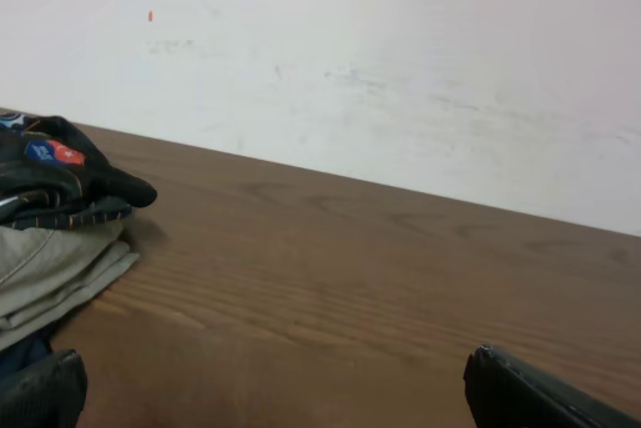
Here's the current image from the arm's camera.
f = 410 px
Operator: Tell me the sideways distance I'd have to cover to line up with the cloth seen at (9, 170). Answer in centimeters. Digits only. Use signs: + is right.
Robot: -17.5
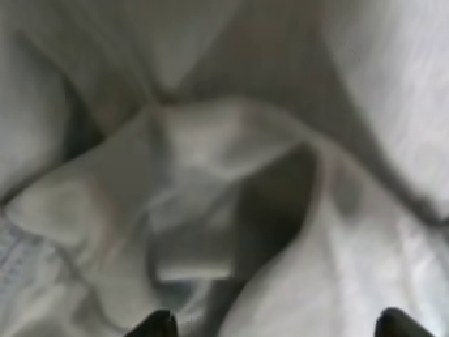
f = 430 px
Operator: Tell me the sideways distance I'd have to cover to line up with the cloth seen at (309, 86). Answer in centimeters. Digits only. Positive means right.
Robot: +1.2
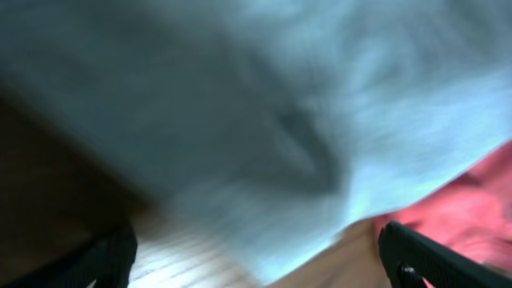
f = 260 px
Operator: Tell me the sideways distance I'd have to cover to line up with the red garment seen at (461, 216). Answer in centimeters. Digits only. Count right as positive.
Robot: +16.7
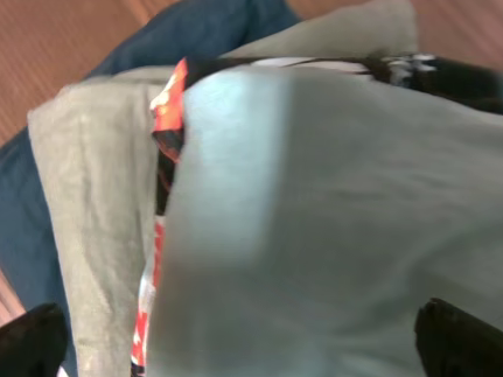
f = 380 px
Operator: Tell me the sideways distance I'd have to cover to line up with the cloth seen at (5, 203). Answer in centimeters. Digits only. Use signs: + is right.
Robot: -14.3
